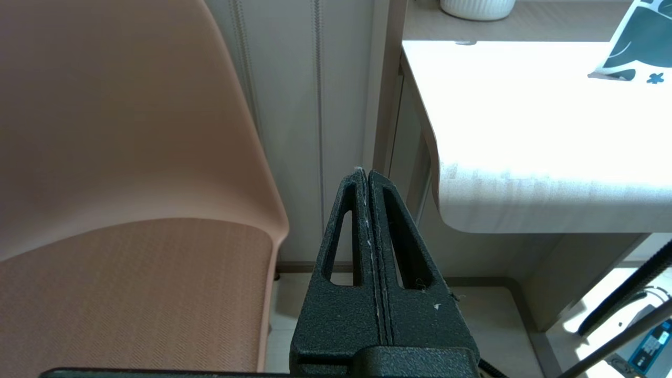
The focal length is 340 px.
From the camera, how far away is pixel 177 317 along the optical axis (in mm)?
457

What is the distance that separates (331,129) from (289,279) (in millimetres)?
533

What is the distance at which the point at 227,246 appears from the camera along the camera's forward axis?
0.549 metres

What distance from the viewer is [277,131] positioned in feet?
2.074

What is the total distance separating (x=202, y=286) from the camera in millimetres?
494

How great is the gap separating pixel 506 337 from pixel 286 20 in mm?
923

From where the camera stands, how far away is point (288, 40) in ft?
1.659

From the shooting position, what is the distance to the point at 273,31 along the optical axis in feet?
1.630

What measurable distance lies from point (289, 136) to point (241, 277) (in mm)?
273

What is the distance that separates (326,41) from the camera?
50.9 centimetres

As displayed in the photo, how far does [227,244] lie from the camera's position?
21.78 inches

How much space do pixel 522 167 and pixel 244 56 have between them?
1.449 feet

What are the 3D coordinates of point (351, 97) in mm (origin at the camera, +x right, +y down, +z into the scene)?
(21, -160, 580)

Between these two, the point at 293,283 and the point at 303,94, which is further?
the point at 293,283

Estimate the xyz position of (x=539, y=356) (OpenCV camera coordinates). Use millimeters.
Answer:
(513, 422, 858)
